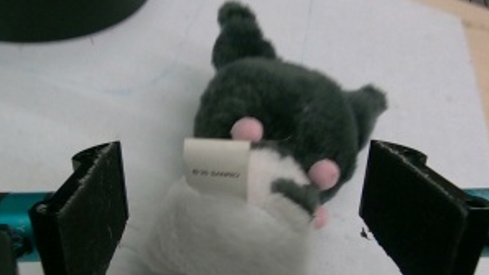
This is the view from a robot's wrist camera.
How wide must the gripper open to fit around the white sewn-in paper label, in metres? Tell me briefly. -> Width-wise, the white sewn-in paper label comes in at 0.016m.
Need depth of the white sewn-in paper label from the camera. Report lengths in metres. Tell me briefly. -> Looking through the camera, the white sewn-in paper label is about 0.094m away.
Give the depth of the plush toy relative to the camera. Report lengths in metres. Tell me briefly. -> The plush toy is at a depth of 0.098m.
